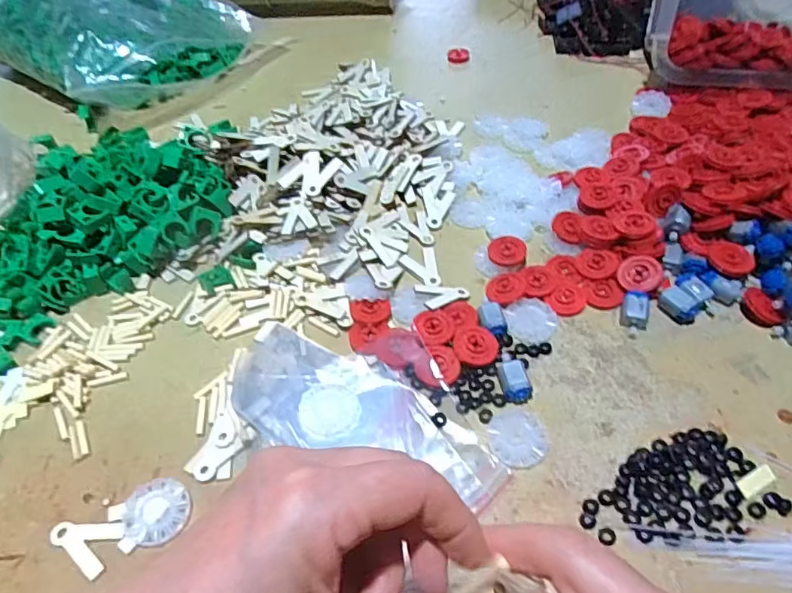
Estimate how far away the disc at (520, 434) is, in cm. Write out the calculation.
Edges: (517, 406), (517, 469)
True size ~ 4.2 cm
Size in the image = 469 - 406 = 63 px
Focal length ~ 530 px
Distance = focal length * true size / size in the image = 530 * 4.2 / 63 = 35.3 cm
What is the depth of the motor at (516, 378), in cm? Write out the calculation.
Edges: (507, 359), (522, 403)
True size ~ 3.3 cm
Size in the image = sqrt((522 - 507)**2 + (403 - 359)**2) = 46 px
Distance = focal length * true size / size in the image = 530 * 3.3 / 46 = 38.0 cm
